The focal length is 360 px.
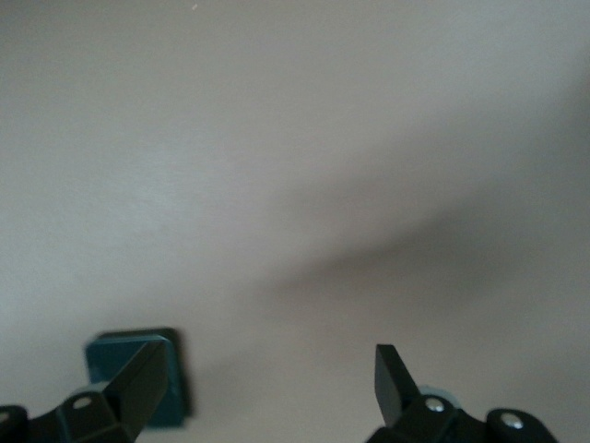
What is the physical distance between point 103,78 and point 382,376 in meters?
0.282

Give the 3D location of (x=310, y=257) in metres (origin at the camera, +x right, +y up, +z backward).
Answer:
(0.010, -0.027, -0.283)

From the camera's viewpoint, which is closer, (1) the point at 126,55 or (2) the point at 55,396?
(1) the point at 126,55

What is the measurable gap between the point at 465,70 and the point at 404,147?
0.071 metres

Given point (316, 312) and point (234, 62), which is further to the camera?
point (316, 312)

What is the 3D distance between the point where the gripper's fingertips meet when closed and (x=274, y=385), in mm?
153

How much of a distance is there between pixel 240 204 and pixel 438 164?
15.5 cm

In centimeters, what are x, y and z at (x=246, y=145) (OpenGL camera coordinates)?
(-3.9, 5.9, -27.4)

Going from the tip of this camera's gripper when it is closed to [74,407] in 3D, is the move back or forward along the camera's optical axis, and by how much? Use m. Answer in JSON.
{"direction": "back", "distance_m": 0.061}

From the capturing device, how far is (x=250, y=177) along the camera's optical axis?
10.90 inches

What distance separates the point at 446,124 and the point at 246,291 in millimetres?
202

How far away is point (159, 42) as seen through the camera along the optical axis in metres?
0.267

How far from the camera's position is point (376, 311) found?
28.6 cm

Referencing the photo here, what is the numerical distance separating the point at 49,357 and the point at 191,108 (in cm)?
24.2

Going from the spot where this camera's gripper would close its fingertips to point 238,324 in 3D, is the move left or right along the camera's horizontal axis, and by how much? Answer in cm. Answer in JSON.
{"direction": "left", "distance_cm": 3.7}

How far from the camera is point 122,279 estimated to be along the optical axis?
29.0 cm

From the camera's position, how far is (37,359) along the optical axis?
301mm

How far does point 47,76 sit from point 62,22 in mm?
41

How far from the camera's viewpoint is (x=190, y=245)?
28.5 centimetres

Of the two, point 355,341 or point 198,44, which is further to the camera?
point 355,341

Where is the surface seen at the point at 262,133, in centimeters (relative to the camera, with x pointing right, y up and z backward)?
(-2.7, 6.8, -27.2)

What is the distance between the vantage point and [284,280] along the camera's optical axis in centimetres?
28.6

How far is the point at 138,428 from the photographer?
0.410 feet

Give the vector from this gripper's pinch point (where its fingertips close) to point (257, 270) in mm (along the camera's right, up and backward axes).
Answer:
(-21, 21, -122)

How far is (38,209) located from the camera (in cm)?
28.5
